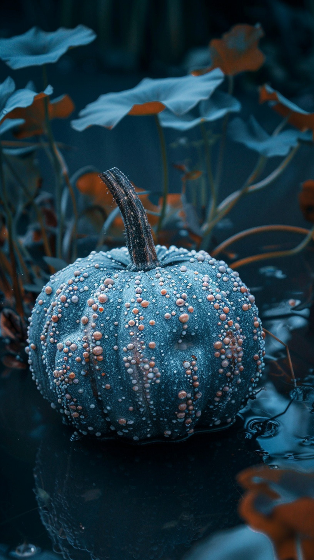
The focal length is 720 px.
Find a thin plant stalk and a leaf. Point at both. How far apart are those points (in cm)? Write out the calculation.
Thin plant stalk: pixel (55, 168), depth ≈ 92.1 cm
Leaf: pixel (149, 99), depth ≈ 81.0 cm
Gap in the image plane ≈ 13.5 cm
Depth gap = 92.1 - 81.0 = 11.1 cm
Total distance = √(gap in the image plane² + depth gap²) = √(13.5² + 11.1²) = 17.5 cm
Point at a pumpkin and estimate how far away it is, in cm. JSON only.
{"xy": [145, 336], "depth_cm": 65.5}
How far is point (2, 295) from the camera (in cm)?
88.6
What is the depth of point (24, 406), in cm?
74.4
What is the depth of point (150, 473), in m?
0.65
